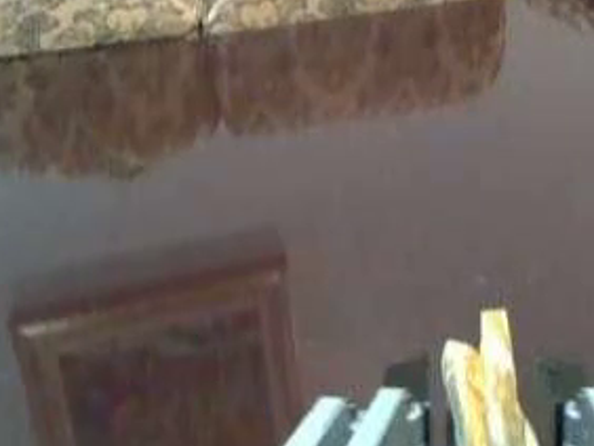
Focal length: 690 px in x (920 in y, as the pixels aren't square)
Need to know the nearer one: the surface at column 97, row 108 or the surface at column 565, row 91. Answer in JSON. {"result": "surface at column 565, row 91"}
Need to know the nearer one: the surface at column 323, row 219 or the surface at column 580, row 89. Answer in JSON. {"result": "surface at column 323, row 219"}
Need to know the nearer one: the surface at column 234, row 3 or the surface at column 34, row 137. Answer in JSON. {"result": "surface at column 34, row 137"}
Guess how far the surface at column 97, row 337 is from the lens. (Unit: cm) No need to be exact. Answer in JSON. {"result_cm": 30}
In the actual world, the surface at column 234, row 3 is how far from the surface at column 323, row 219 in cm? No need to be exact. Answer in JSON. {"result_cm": 76}
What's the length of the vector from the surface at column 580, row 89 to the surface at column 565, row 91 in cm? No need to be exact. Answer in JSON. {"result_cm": 1}
